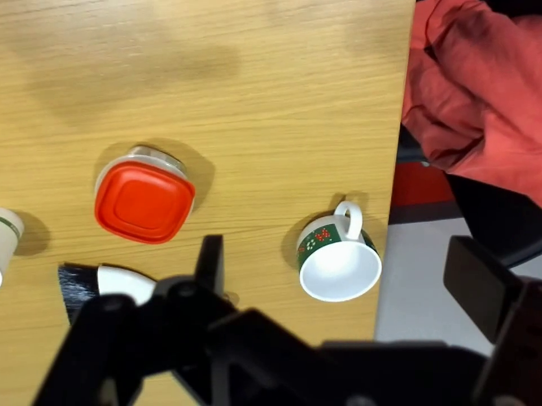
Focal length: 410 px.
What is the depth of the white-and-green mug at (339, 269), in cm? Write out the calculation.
True size ~ 14.1 cm
Opposite edges: (319, 218), (351, 299)
Size in the image = sqrt((351 - 319)**2 + (299 - 218)**2) = 87 px
Depth = focal length * true size / size in the image = 410 * 14.1 / 87 = 66.4 cm
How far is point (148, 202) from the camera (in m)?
0.546
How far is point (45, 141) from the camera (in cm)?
54.9
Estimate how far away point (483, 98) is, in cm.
65.7
